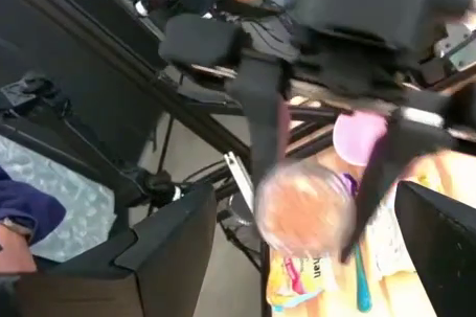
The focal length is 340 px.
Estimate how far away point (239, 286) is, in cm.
167.3
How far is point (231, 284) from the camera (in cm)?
171.5
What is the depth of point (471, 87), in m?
0.153
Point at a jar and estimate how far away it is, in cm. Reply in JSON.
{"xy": [302, 206], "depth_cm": 12.9}
